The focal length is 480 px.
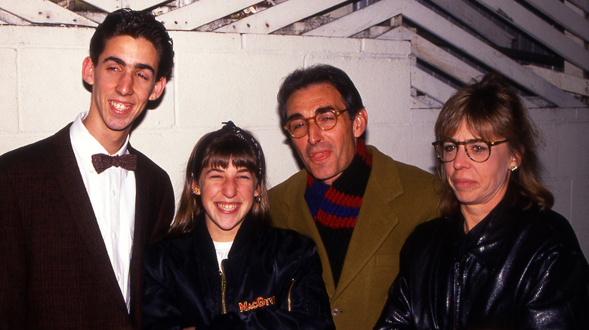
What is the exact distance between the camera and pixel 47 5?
2.58m

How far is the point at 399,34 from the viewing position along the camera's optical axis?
340 centimetres

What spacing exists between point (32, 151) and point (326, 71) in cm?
153

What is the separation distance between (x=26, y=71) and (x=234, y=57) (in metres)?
1.15

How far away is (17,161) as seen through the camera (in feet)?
6.87

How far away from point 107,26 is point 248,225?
3.89 ft

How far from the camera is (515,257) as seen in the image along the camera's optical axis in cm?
193

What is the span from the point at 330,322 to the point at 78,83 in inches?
73.7

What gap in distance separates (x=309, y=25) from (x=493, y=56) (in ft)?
5.03

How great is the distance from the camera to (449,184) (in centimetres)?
216

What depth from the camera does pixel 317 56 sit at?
3172mm

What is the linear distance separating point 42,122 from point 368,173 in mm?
1827

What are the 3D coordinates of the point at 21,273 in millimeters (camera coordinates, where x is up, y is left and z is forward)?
(-452, 1132, 1986)

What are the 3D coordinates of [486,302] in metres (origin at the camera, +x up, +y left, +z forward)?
(-0.55, -0.77, 1.92)

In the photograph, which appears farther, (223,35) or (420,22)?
(420,22)

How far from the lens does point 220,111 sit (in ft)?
9.78

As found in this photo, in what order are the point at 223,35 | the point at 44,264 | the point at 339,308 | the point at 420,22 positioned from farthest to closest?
the point at 420,22
the point at 223,35
the point at 339,308
the point at 44,264

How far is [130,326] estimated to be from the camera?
2.18 m

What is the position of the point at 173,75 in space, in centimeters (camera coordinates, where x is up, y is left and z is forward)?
(54, 73, 287)

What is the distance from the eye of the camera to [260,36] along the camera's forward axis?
9.92ft

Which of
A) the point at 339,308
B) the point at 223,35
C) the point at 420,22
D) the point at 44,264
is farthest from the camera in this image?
the point at 420,22

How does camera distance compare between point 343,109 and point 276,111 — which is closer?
point 343,109

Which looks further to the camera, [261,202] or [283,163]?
[283,163]
